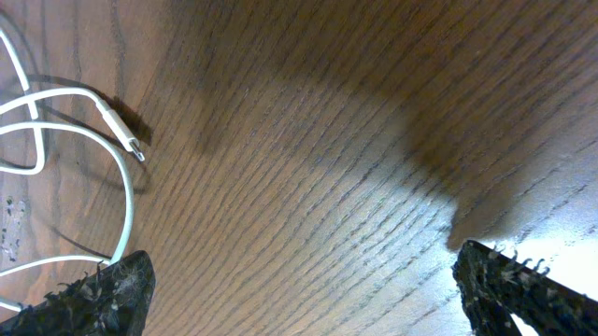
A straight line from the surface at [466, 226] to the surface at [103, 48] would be 15.2 centimetres long.
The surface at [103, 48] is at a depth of 12.2 centimetres.
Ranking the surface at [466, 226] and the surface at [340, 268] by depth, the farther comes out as the surface at [340, 268].
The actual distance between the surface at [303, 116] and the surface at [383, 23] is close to 3.7 centimetres.
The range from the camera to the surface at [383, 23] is 8.4 centimetres.
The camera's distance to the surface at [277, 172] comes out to 11.5 centimetres.
